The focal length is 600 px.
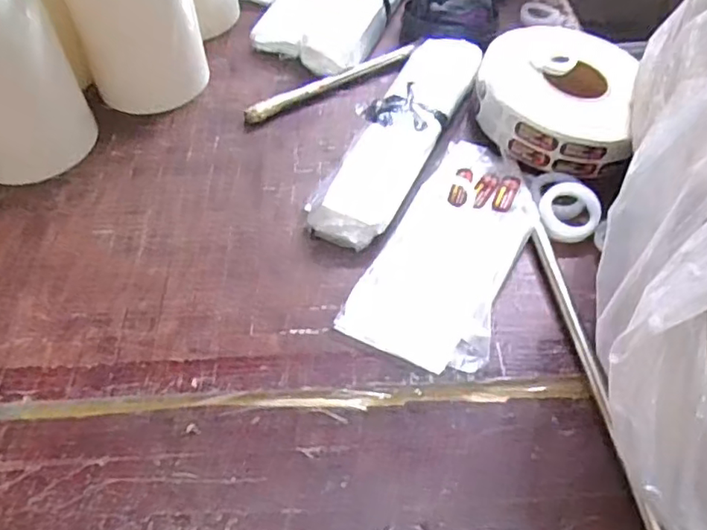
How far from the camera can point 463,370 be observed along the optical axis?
0.498 meters

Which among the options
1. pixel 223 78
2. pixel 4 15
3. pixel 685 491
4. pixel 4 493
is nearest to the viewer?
pixel 685 491

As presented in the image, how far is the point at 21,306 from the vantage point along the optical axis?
53.5 centimetres

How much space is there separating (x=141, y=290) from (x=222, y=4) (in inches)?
17.29

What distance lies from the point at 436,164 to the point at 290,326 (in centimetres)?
24.2

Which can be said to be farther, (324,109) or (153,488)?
(324,109)

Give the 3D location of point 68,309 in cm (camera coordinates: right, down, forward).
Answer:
(-25.5, 4.0, 53.2)

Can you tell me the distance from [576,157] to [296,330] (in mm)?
341

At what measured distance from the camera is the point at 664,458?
0.299 m

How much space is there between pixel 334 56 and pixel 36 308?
43.7cm

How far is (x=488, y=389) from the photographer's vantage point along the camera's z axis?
0.497m

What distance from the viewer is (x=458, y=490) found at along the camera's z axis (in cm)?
44.8

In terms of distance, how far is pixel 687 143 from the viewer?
1.201 feet

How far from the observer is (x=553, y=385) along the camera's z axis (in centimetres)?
49.8

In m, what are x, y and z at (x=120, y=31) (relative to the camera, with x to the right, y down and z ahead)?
(-0.245, -0.246, 0.627)

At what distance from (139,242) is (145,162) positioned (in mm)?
110

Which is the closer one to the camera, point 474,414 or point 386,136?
point 474,414

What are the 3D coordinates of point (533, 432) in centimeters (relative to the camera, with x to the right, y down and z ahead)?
(14.3, 13.3, 47.3)

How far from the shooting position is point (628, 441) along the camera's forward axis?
0.307m

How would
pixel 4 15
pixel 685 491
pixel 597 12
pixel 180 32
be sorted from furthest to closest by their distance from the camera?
pixel 597 12 → pixel 180 32 → pixel 4 15 → pixel 685 491

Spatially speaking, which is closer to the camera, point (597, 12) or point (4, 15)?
point (4, 15)

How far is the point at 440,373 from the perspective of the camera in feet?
1.647

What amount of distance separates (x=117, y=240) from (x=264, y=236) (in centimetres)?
14.3
